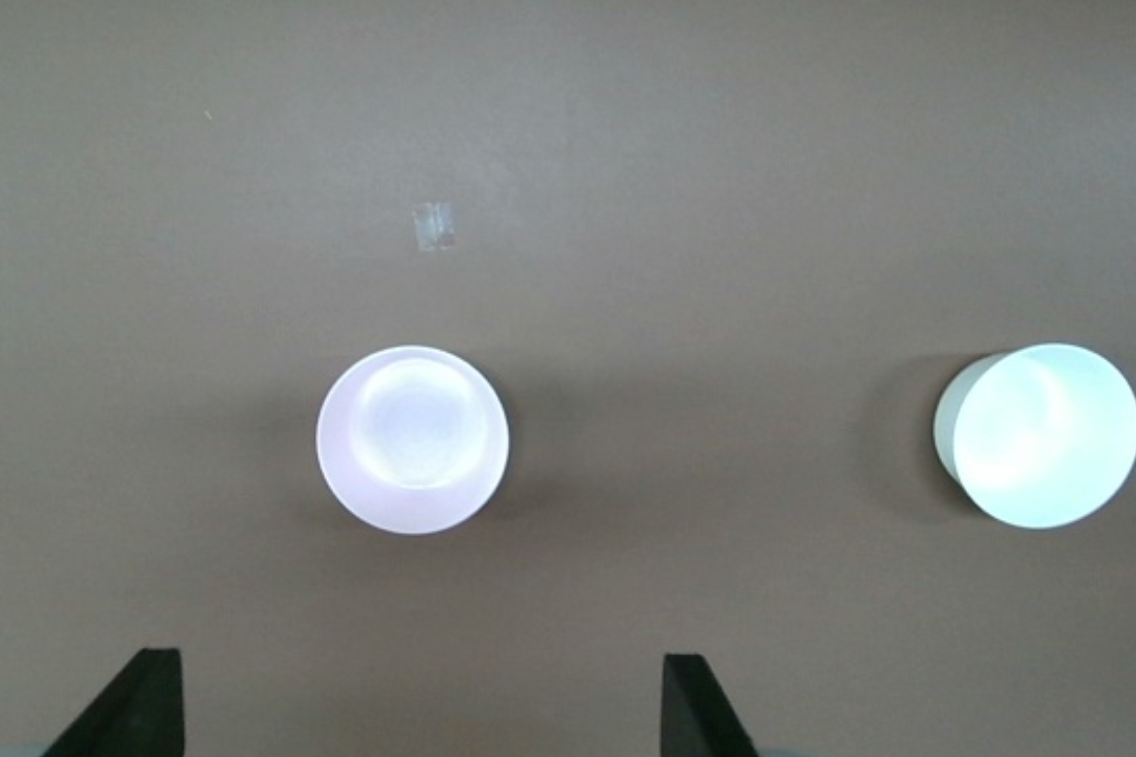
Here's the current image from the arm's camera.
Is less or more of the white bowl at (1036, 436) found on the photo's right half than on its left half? More
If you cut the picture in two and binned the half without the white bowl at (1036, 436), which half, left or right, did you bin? Left
